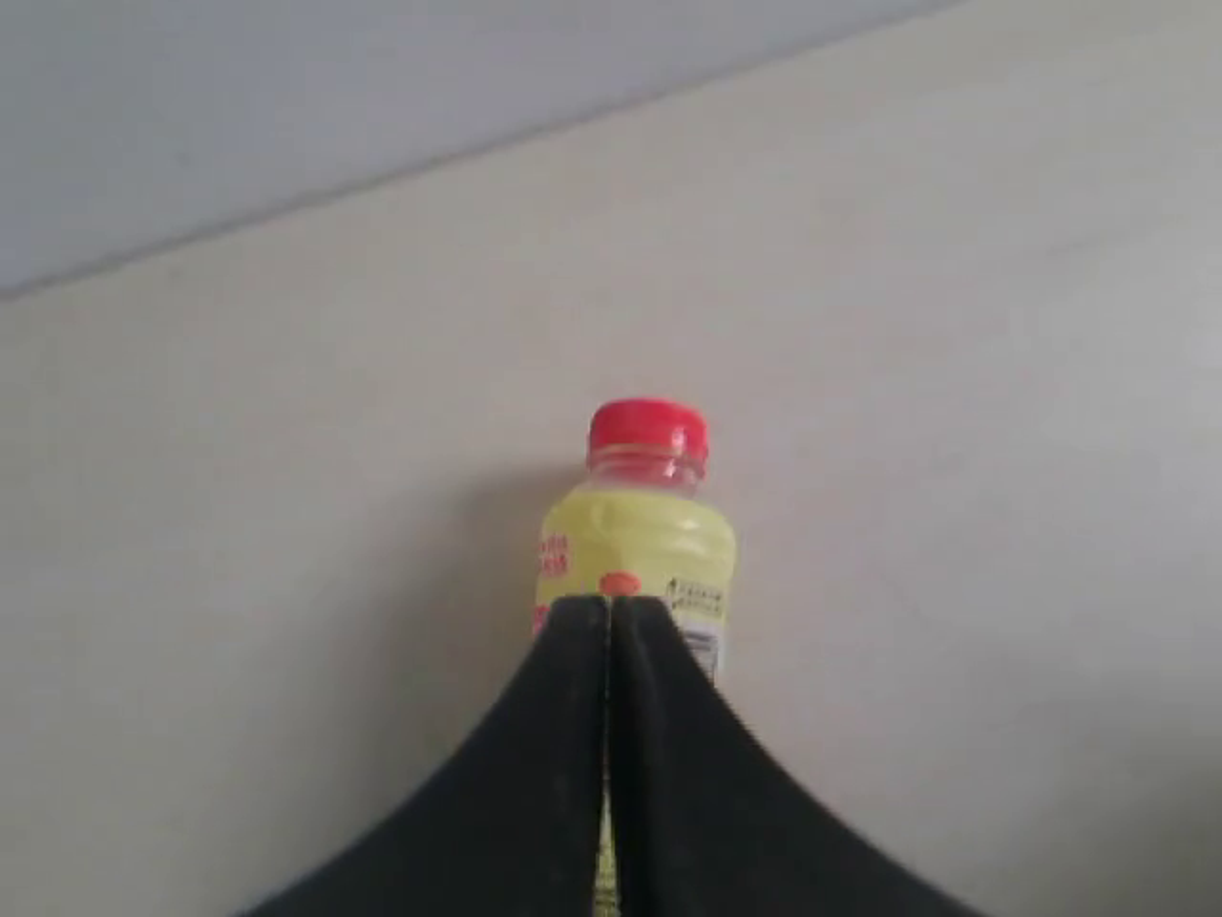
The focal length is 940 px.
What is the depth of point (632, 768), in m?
0.09
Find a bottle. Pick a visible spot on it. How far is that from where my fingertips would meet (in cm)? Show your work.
Where the fingertips would meet: at (620, 666), depth ≈ 12.0 cm
Bottle: at (631, 533), depth ≈ 27.1 cm
Forward = object depth − fingertip depth = 27.1 − 12.0 = 15.1 cm
Right of the fingertips ≈ 0.5 cm
Down from the fingertips ≈ 0.2 cm
Distance = √(forward² + right² + down²) = √(15.1² + 0.5² + 0.2²) = 15.1 cm
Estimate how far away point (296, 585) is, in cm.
32.8
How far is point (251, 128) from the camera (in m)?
0.34
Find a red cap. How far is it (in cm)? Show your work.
Location: (634, 421)
Opposite edges: (593, 421), (708, 441)
Size in pixels = √((708 − 593)² + (441 − 421)²) = 117 px
True size ≈ 3.8 cm
Distance from the camera = focal length × true size ÷ size in pixels = 940 × 3.8 ÷ 117 = 30.5 cm
